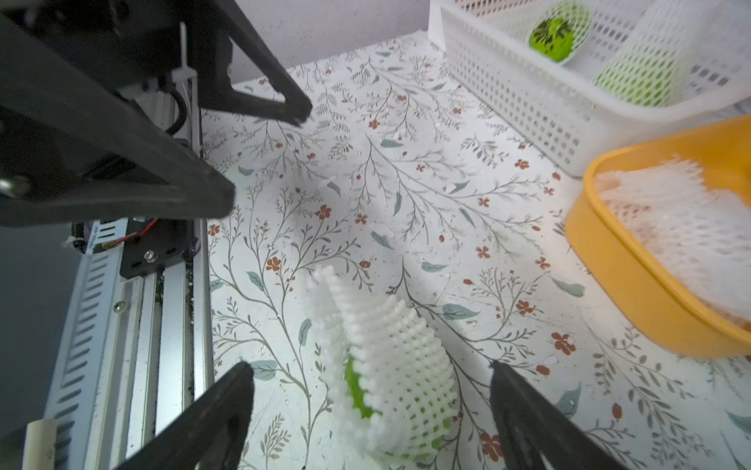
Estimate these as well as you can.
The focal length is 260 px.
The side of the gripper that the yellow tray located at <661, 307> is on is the right.
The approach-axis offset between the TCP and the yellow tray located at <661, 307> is 82 millimeters.
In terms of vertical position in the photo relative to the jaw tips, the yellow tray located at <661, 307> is further up.
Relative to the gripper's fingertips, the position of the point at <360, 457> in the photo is lower.
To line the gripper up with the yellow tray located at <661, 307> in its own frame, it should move 203 millimeters to the right and 40 millimeters down.
